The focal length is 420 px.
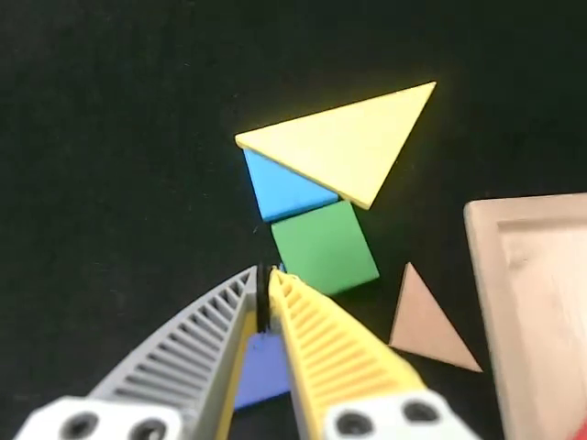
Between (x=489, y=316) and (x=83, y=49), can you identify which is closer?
(x=489, y=316)

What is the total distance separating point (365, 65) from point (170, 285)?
141mm

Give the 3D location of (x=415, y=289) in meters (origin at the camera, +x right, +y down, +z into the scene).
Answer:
(0.053, 0.030, 0.167)

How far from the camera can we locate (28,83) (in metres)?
0.212

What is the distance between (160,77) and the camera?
0.692 feet

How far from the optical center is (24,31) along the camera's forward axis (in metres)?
0.223

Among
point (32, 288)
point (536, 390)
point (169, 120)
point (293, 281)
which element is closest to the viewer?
point (293, 281)

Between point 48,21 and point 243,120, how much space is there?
124 millimetres

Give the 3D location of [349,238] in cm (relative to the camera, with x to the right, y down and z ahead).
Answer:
(2.7, 1.0, 17.2)

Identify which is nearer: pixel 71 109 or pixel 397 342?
pixel 397 342

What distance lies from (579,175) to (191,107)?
0.594ft

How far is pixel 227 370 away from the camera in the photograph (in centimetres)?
9.5

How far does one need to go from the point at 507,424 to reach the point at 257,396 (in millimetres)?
92

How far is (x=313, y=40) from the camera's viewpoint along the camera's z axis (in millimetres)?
214

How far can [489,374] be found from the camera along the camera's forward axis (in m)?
0.162

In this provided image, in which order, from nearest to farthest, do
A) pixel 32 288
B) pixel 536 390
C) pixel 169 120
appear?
pixel 536 390
pixel 32 288
pixel 169 120

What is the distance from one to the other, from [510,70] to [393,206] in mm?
93

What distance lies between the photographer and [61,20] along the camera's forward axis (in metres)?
0.224

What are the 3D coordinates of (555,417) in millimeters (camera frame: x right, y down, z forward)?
(102, 76, 155)

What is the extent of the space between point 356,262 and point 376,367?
0.270 ft

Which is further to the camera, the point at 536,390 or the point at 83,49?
the point at 83,49

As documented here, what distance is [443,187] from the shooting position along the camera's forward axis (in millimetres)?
187

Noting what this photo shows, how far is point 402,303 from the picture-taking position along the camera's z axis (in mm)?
165
